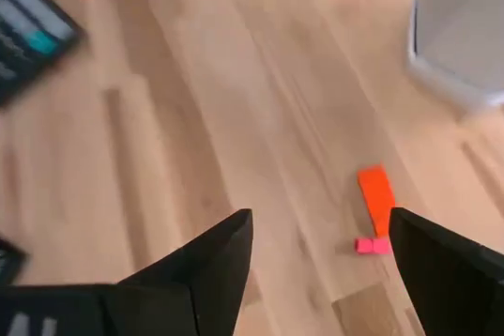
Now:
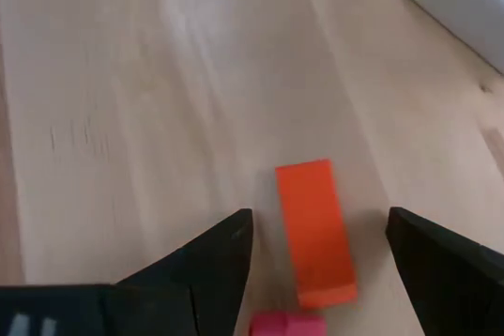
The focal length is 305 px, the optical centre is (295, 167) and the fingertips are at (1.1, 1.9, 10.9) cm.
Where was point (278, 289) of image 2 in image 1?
[364, 226]
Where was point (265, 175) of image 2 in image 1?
[350, 179]
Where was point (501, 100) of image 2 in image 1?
[468, 128]
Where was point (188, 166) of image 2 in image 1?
[312, 178]
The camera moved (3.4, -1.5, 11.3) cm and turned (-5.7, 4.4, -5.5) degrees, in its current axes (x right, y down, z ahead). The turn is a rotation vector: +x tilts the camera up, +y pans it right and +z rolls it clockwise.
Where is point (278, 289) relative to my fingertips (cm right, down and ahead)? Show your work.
Match in image 1: (364, 226)
Lens distortion: small
Corrected for the turn = (364, 226) rotated by (5.7, -4.4, 5.5) degrees = (335, 199)
Disparity in y = 199 - 289 = -90 px
Pixels from centre = 199 - 167 = 32 px
Depth = (focal length × move down - pixels from centre × move ahead) / disparity = (305 × (-1.5) - 32 × 11.3) / (-90) = (-457.5 - 361.6) / (-90) = -819.1 / (-90) = 9.1 cm
Right of the camera = (x - centre x) × depth / focal length = (278 - 295) × 9.1 / 305 = -0.5 cm
Down from the camera = (y - centre y) × depth / focal length = (289 - 167) × 9.1 / 305 = 3.6 cm
From the fingertips = (right, down, depth) - fingertips = (-0.5, 3.6, 9.1) - (1.1, 1.9, 10.9) = (-1.6, 1.7, -1.8) cm
If I closed now, would that point be between the fingertips? maybe
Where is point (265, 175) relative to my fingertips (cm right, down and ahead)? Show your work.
Match in image 1: (350, 179)
Lens distortion: small
Corrected for the turn = (350, 179) rotated by (5.7, -4.4, 5.5) degrees = (326, 153)
Disparity in x = 326 - 265 = 61 px
Pixels from centre = 326 - 295 = 31 px
Depth = (focal length × move right - pixels from centre × move ahead) / disparity = (305 × 3.4 - 31 × 11.3) / 61 = (1037 - 350.3) / 61 = 686.7 / 61 = 11.3 cm
Right of the camera = (x - centre x) × depth / focal length = (265 - 295) × 11.3 / 305 = -1.1 cm
Down from the camera = (y - centre y) × depth / focal length = (175 - 167) × 11.3 / 305 = 0.3 cm
From the fingertips = (right, down, depth) - fingertips = (-1.1, 0.3, 11.3) - (1.1, 1.9, 10.9) = (-2.2, -1.6, 0.4) cm
If I closed now, would that point be between the fingertips? maybe
